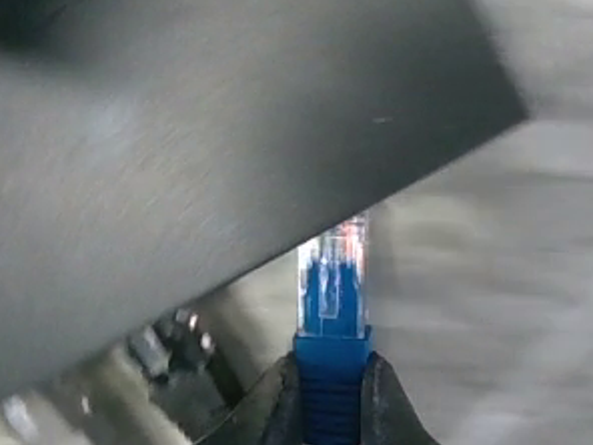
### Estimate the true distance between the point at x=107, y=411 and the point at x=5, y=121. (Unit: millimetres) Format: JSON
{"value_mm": 66}

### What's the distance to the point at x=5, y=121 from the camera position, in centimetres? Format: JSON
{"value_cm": 12.2}

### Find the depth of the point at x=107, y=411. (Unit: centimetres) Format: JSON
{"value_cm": 16.0}

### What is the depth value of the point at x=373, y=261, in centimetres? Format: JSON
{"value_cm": 14.2}

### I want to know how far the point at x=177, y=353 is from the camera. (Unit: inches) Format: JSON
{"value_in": 6.0}

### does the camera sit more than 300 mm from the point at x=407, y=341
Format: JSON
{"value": false}

